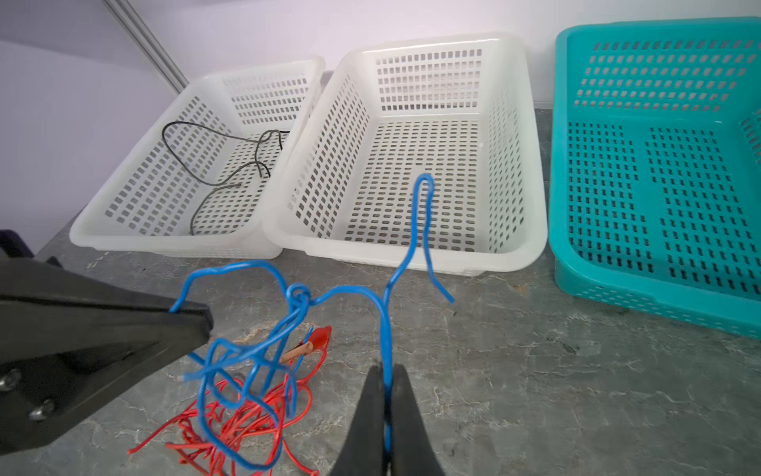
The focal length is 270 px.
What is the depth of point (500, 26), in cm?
40.6
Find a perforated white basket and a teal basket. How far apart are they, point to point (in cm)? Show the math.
Perforated white basket: pixel (424, 104), depth: about 45.8 cm
Teal basket: pixel (656, 187), depth: about 32.2 cm
Gap in the image plane: about 30.2 cm
Depth gap = 45.8 - 32.2 = 13.6 cm
Total distance = sqrt(gap in the image plane^2 + depth gap^2) = sqrt(30.2^2 + 13.6^2) = 33.1 cm
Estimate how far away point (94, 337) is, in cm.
10.7
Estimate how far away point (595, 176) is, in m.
0.345
